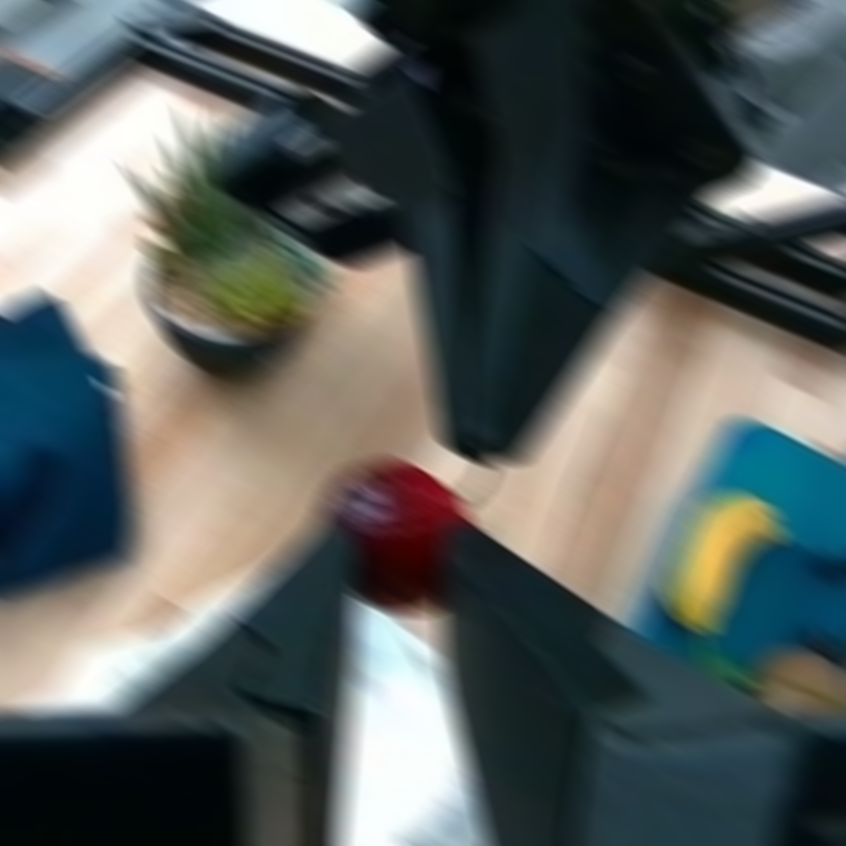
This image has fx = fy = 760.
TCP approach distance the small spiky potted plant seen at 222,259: 37.1 centimeters
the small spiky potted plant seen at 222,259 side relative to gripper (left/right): Left
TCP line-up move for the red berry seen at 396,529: Left: 0.2 centimeters, up: 0.6 centimeters
